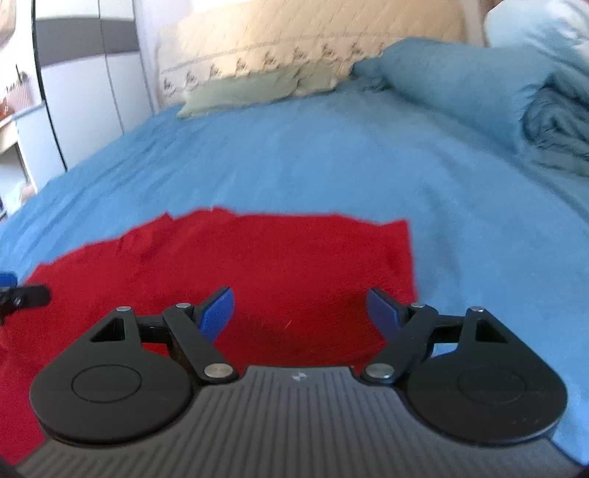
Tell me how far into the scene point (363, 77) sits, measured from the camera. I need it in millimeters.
1070
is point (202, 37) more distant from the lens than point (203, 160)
Yes
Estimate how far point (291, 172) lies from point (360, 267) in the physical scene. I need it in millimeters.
208
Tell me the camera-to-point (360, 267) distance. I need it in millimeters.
180
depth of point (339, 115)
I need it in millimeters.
608
